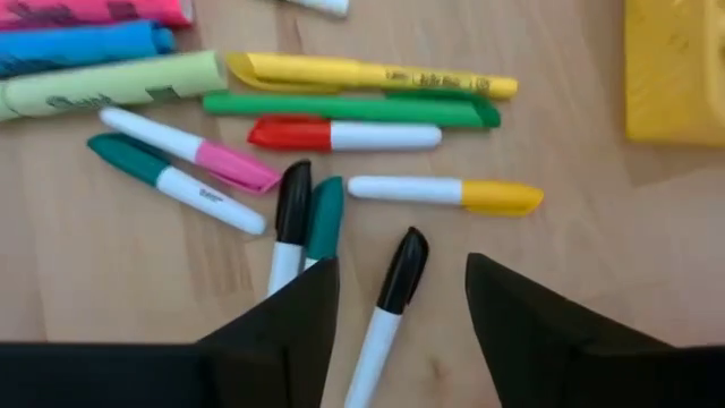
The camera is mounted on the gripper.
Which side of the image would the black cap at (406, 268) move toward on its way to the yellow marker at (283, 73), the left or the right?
Left

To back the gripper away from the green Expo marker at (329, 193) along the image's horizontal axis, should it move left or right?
Right

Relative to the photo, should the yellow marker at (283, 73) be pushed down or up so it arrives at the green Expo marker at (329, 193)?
Down

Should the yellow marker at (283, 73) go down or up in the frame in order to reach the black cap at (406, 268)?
Down

